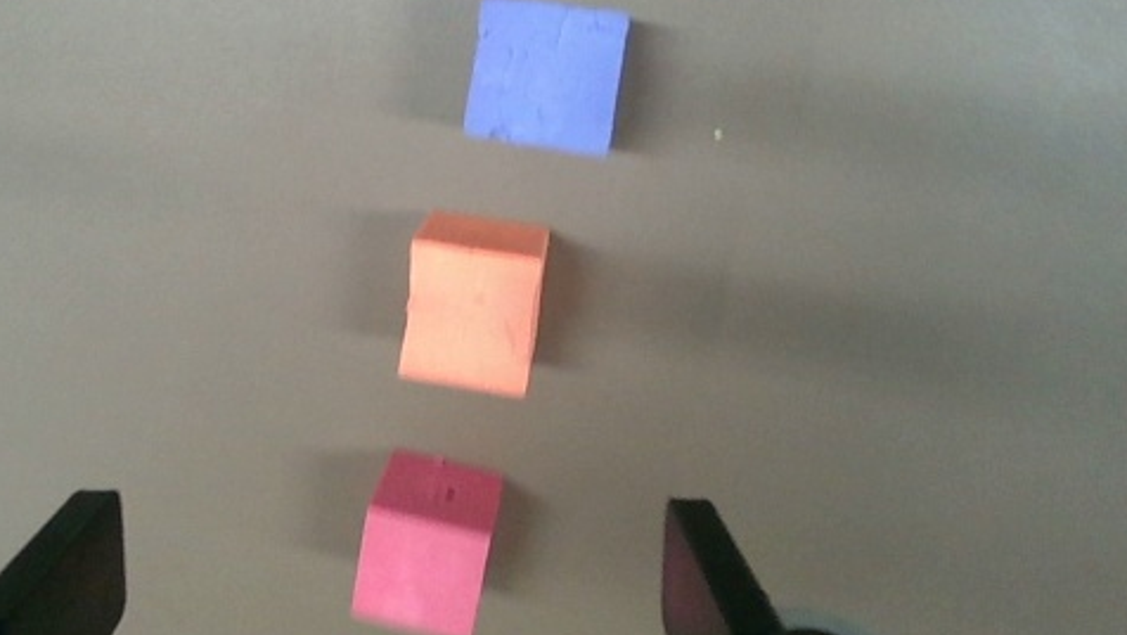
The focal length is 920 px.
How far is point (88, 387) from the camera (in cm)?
50.5
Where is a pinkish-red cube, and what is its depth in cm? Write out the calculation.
Location: (432, 517)
Edges: (408, 631), (444, 457)
Size in pixels = √((444 − 408)² + (631 − 457)²) = 178 px
Real size ≈ 8.5 cm
Depth = focal length × real size ÷ size in pixels = 920 × 8.5 ÷ 178 = 43.9 cm
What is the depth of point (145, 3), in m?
0.456
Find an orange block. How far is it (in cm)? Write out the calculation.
Location: (474, 268)
Edges: (410, 294), (539, 313)
Size in pixels = √((539 − 410)² + (313 − 294)²) = 130 px
Real size ≈ 5.7 cm
Depth = focal length × real size ÷ size in pixels = 920 × 5.7 ÷ 130 = 40.3 cm
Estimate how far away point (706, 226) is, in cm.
43.9
